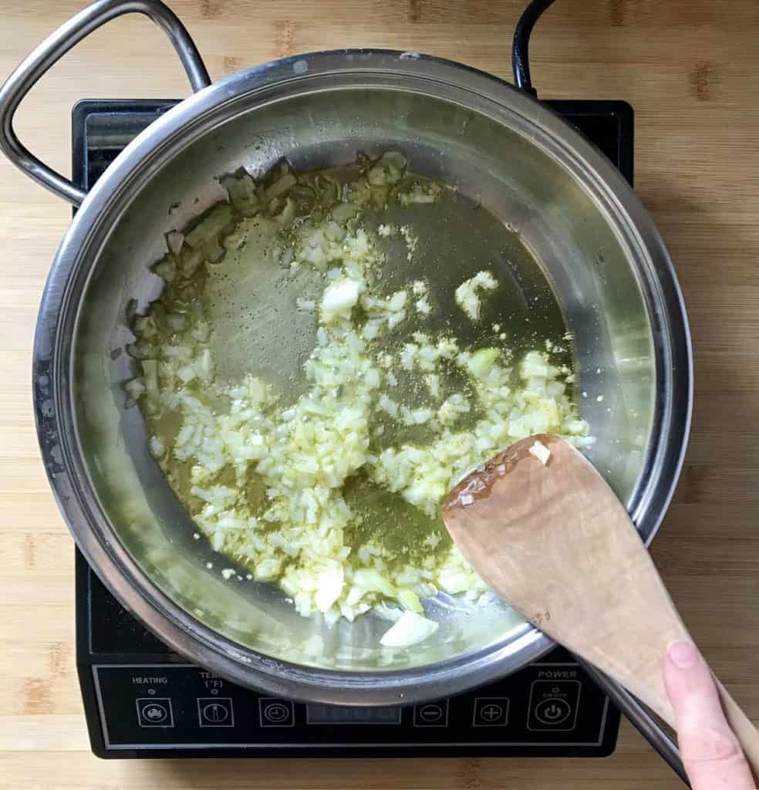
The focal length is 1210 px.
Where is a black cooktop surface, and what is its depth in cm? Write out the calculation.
Position in the image: (275, 726)
Opposite edges: (166, 100), (347, 754)
Size in pixels = √((347 - 166)² + (754 - 100)²) = 679 px
True size ≈ 34.3 cm
Depth = focal length · true size / size in pixels = 1210 · 34.3 / 679 = 61.1 cm
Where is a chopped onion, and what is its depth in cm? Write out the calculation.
Position in the image: (409, 630)
Opposite edges: (380, 640), (436, 622)
Size in pixels = √((436 - 380)² + (640 - 622)²) = 59 px
True size ≈ 3.0 cm
Depth = focal length · true size / size in pixels = 1210 · 3.0 / 59 = 61.5 cm
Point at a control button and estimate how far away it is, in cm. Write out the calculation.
Position in the image: (554, 705)
Opposite edges: (534, 730), (572, 680)
Size in pixels = √((572 - 534)² + (730 - 680)²) = 63 px
True size ≈ 3.2 cm
Depth = focal length · true size / size in pixels = 1210 · 3.2 / 63 = 61.5 cm
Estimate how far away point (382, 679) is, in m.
0.55
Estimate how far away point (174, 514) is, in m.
0.63
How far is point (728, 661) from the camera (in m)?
0.65
